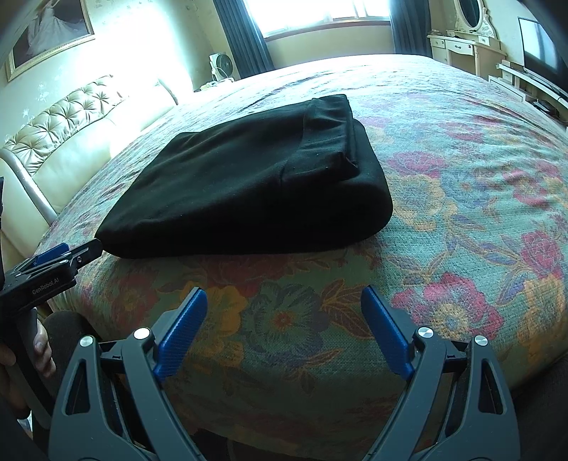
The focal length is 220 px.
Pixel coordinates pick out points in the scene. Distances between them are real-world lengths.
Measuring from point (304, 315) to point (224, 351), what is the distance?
0.187 feet

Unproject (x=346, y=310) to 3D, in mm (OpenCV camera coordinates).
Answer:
(35, 49, 121)

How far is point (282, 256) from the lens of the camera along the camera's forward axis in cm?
16.3

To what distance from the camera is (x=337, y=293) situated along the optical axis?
13.1cm

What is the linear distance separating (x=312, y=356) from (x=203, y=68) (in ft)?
9.69

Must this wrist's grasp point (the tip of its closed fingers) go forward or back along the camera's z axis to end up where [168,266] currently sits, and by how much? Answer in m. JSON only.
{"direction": "forward", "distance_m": 0.066}

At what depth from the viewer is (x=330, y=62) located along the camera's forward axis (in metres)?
1.06

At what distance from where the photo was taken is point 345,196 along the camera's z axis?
0.433 ft

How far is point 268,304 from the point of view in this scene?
13.8cm

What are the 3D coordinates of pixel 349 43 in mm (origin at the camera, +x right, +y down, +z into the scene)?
(814, -2436, 2056)

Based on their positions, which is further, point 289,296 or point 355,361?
point 289,296

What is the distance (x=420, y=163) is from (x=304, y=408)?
24.4cm

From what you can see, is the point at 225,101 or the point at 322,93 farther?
the point at 225,101

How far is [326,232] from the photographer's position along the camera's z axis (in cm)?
15.0

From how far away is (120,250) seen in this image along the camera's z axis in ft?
0.66

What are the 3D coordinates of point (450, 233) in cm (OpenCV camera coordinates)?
(12.1, 0.4, 13.1)

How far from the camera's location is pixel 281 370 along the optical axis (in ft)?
0.35

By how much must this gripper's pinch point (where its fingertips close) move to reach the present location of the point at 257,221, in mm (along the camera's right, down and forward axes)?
(-22, -41, 22)

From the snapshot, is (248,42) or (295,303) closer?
(295,303)

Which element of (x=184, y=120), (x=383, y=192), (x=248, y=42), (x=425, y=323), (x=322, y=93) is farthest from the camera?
(x=248, y=42)

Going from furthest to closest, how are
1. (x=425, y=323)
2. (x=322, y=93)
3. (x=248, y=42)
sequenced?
(x=248, y=42) > (x=322, y=93) > (x=425, y=323)

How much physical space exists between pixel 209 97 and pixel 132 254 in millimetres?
1272

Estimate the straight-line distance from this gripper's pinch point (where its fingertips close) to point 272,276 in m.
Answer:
0.03

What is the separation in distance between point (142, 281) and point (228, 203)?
13.9 centimetres

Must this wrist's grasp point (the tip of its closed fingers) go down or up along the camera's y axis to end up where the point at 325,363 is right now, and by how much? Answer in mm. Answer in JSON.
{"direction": "down", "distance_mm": 37}

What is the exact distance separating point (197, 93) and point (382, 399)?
7.194 ft

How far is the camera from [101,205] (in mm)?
477
